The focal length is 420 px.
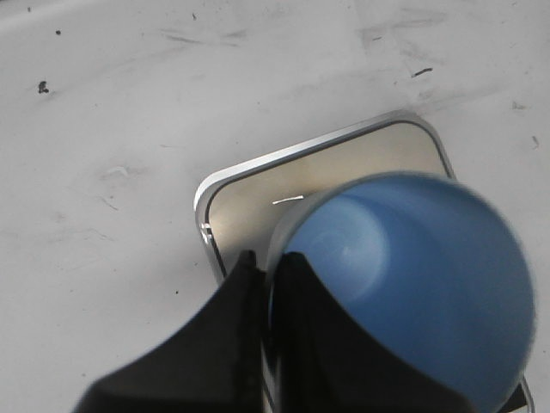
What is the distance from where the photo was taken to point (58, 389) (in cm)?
24.2

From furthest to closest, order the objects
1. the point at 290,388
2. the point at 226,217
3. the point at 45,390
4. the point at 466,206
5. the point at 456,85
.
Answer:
the point at 456,85, the point at 45,390, the point at 226,217, the point at 466,206, the point at 290,388

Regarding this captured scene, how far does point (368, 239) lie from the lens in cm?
19.1

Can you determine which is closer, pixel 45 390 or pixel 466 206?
pixel 466 206

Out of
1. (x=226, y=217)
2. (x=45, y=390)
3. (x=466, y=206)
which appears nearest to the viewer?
(x=466, y=206)

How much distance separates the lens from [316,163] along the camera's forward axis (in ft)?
0.735

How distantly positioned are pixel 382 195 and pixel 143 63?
0.562 ft

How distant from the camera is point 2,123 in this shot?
0.252 metres

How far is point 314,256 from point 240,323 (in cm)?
11.3

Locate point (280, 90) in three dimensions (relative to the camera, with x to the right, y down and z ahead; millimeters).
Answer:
(3, -61, 265)

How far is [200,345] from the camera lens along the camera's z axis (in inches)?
2.88

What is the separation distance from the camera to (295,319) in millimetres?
89

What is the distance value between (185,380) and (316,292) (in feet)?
0.144

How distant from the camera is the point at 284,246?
146 mm

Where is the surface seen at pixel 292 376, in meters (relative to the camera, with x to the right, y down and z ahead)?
(0.003, 0.037, 0.082)

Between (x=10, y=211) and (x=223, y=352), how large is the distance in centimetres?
23.0

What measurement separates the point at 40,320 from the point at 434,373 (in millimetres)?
214

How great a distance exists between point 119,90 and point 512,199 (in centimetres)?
25.7

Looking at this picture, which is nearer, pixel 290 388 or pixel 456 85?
pixel 290 388

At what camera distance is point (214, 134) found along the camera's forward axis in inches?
10.21

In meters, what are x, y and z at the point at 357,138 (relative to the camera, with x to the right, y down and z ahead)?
(0.044, -0.026, 0.227)

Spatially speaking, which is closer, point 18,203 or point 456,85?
point 18,203

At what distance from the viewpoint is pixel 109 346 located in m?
0.247
